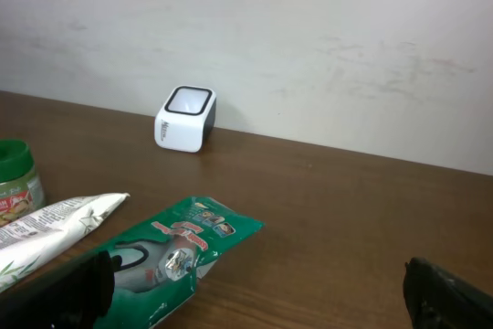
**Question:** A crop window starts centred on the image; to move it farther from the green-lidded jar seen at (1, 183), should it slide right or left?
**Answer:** right

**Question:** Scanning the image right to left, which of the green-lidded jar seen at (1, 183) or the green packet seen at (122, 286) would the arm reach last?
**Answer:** the green-lidded jar

